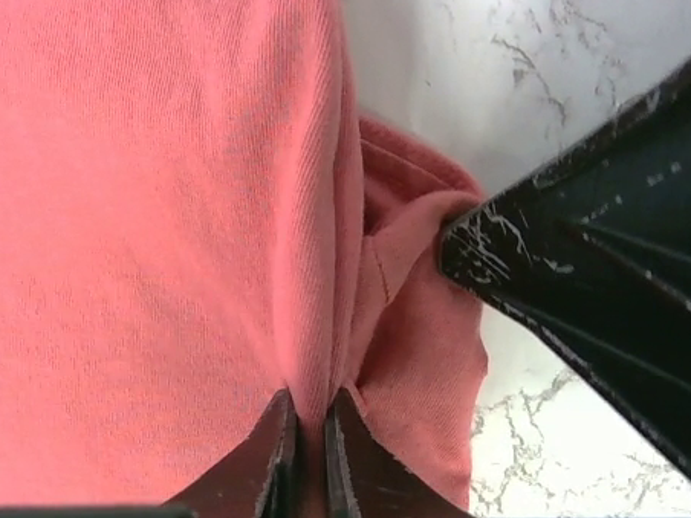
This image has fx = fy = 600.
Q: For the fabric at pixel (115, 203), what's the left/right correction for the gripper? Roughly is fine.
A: left: 5 centimetres
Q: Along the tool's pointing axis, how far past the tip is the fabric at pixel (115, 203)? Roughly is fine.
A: 3 centimetres
